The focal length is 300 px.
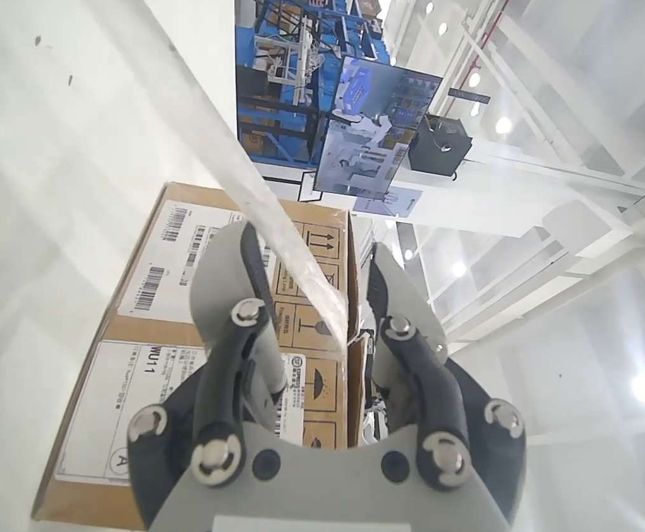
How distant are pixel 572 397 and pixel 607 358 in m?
0.712

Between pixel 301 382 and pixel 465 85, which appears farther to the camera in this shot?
pixel 465 85

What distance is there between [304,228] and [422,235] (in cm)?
571.1

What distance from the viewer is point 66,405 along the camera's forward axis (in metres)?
0.165

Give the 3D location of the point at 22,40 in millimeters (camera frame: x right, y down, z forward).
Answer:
(-108, -80, 96)

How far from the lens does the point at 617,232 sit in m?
3.500

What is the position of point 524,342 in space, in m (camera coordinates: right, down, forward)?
(3.236, 1.243, 4.718)

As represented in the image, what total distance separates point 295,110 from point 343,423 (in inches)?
114.66

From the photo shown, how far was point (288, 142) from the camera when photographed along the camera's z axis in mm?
3368

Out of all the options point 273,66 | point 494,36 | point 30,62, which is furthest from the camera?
point 494,36

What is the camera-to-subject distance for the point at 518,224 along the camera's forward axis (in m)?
4.513

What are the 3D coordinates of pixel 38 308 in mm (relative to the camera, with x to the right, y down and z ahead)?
(-126, 19, 132)

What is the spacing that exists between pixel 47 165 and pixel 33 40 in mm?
47

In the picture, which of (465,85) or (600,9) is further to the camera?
(465,85)

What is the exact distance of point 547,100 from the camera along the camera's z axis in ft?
12.739

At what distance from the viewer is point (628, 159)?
3.264 m

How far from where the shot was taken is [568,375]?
408.9 centimetres

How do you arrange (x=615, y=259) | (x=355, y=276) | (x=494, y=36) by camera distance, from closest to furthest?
(x=355, y=276) < (x=615, y=259) < (x=494, y=36)

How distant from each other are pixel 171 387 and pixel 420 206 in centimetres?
444.4

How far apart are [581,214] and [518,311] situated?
1696 mm

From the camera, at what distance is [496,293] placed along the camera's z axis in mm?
4706

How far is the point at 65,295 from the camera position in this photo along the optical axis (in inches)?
5.89

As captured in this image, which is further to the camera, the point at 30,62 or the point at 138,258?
the point at 138,258
